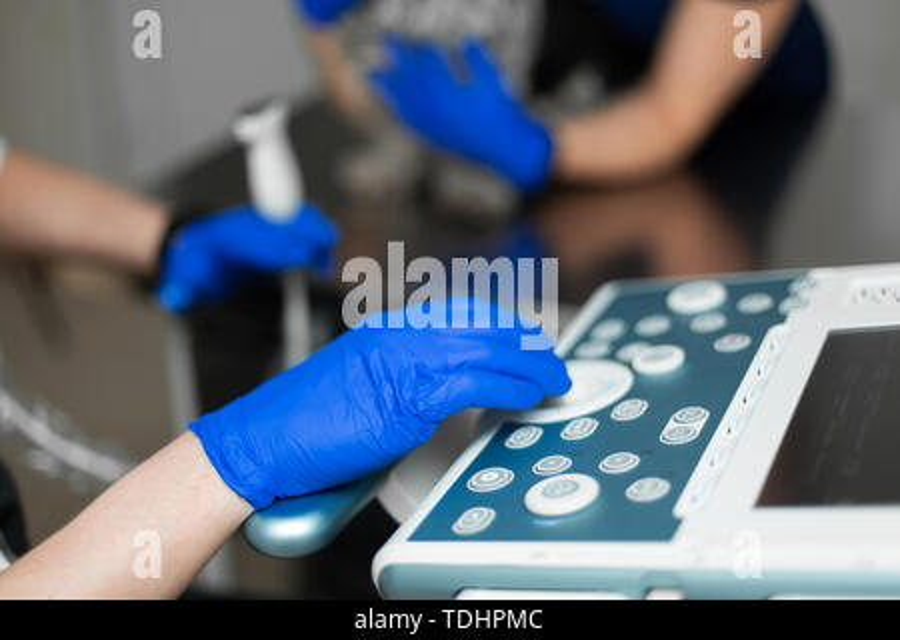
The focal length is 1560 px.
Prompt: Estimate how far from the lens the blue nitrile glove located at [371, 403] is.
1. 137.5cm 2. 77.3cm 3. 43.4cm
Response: 2

